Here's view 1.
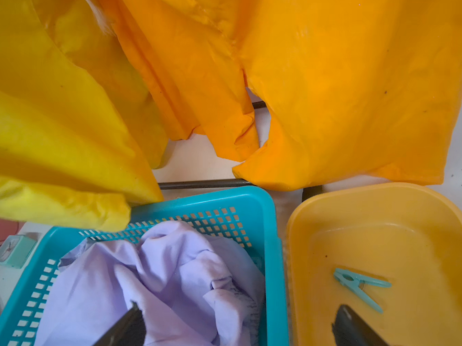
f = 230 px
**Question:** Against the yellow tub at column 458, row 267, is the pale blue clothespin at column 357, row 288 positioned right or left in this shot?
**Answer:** left

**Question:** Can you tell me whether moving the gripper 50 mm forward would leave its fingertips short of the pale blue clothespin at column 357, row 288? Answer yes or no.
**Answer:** yes

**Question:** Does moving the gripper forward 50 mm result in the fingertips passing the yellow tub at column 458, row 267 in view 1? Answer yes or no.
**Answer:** no

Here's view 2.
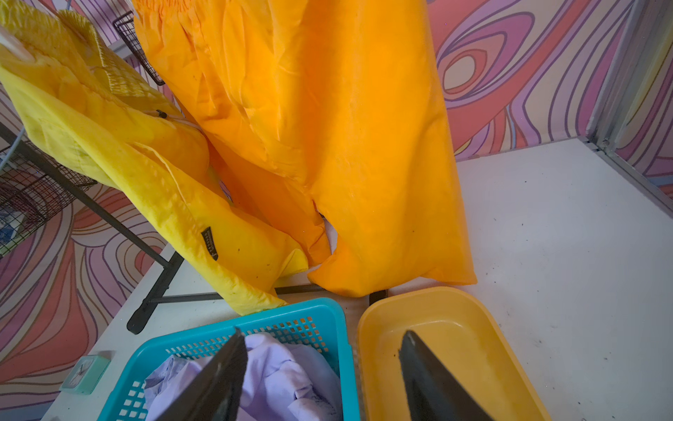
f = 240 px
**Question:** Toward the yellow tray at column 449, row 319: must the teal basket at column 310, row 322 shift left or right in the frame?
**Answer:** right

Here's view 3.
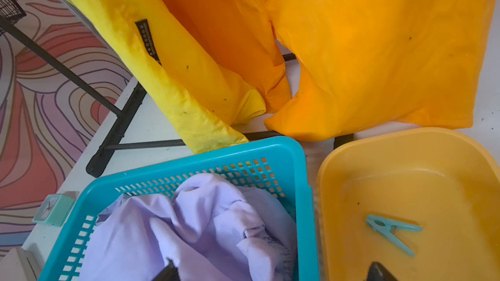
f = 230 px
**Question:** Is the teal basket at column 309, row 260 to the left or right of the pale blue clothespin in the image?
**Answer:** left

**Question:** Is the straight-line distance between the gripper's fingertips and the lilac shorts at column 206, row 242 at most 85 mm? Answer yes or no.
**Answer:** no

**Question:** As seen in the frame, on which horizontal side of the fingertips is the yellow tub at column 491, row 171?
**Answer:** right

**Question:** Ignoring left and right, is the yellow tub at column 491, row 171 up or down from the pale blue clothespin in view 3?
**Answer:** up

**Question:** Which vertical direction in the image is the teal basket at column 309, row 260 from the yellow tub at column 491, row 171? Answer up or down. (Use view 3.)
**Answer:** down

